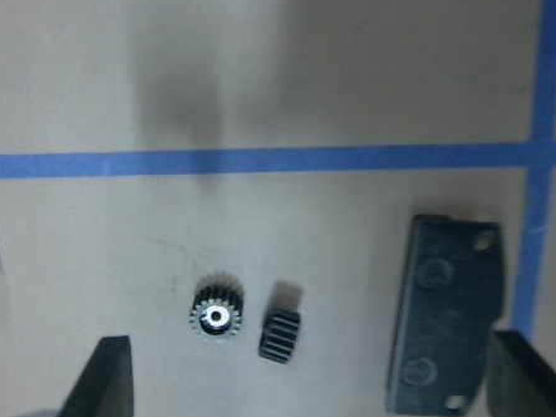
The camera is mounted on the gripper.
The separation between the fingertips and the small black toothed bearing gear seen at (280, 328) measures 0.083 m.
